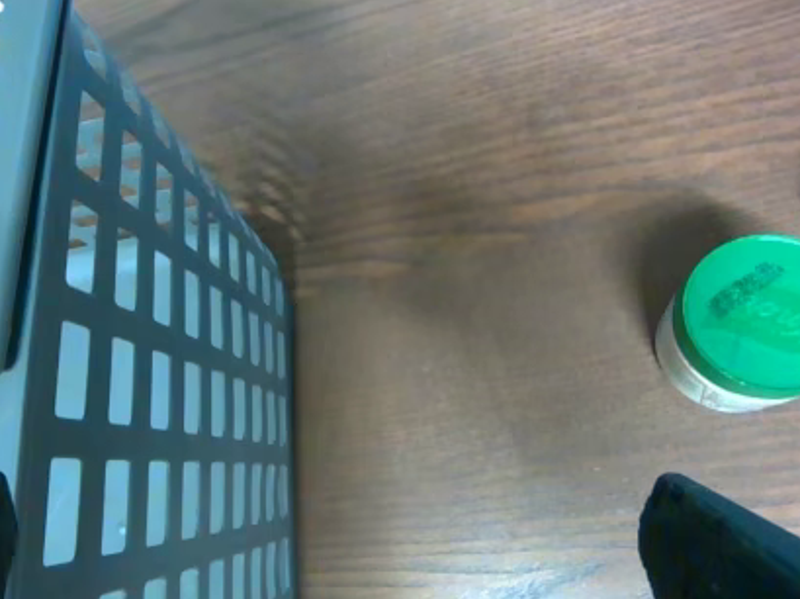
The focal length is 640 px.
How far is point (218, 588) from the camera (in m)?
0.239
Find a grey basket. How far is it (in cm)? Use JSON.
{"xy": [61, 216], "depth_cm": 16.3}
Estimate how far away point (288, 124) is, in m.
0.456
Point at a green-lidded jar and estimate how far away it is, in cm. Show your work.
Location: (765, 323)
Edges: (734, 242), (787, 400)
Span in the image = √((787 - 734)² + (400 - 242)²) = 167 px
Actual span ≈ 6.5 cm
Distance = focal length · actual span / span in the image = 640 · 6.5 / 167 = 24.9 cm
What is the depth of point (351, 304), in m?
0.402
